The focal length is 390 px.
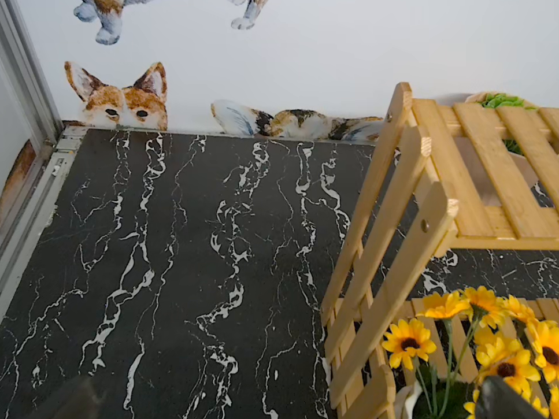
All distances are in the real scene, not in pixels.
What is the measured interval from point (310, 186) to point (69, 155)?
356 millimetres

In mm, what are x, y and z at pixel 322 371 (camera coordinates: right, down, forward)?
(45, 156, 417)

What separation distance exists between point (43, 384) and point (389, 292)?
0.35m

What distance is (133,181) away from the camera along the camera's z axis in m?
0.55

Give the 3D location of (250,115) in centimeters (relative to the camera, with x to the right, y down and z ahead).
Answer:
(-4.8, -14.4, 61.7)

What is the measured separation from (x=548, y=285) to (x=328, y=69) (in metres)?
0.40

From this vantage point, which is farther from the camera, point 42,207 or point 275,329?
point 42,207

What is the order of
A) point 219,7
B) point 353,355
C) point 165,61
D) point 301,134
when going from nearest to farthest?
point 353,355
point 219,7
point 165,61
point 301,134

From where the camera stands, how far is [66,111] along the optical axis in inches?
23.69

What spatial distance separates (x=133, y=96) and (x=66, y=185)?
0.15 m

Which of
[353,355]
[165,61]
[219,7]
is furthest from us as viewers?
[165,61]

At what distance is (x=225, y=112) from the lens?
2.004ft

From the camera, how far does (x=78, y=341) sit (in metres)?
0.41

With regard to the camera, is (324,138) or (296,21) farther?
(324,138)

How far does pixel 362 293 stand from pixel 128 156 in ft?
1.36

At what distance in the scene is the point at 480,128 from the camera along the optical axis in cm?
22.5

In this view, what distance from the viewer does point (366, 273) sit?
0.29m

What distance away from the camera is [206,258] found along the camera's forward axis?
48.4cm

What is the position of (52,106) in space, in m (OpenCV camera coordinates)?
(-0.346, -0.150, 0.590)

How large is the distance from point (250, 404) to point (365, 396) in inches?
5.83

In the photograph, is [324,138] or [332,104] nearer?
[332,104]

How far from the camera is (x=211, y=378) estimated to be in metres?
0.40

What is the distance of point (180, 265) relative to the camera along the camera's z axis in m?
0.48
